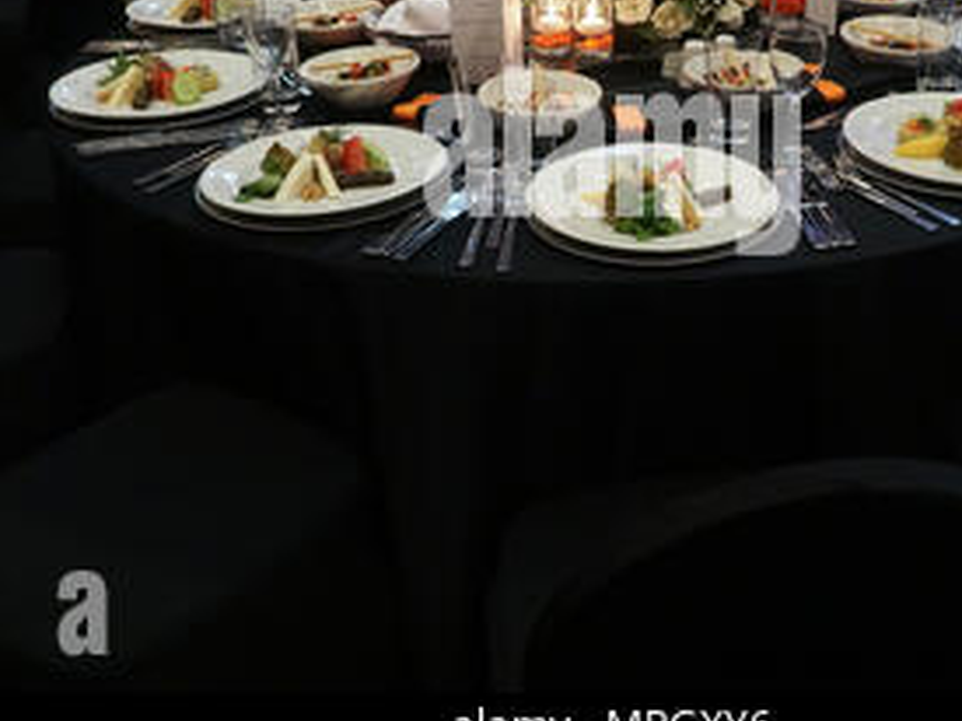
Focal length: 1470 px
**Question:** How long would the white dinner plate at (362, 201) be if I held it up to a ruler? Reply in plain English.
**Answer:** The actual length of the white dinner plate at (362, 201) is close to 0.28 m.

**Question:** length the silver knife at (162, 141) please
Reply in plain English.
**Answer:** The length of the silver knife at (162, 141) is about 0.22 m.

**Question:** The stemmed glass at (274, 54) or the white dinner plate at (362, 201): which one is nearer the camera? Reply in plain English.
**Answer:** In the depth comparison of the stemmed glass at (274, 54) and the white dinner plate at (362, 201), the closer one is the white dinner plate.

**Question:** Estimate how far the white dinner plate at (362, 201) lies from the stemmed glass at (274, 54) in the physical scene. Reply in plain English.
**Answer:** The segment joining the stemmed glass at (274, 54) and the white dinner plate at (362, 201) has a length of 0.37 m.

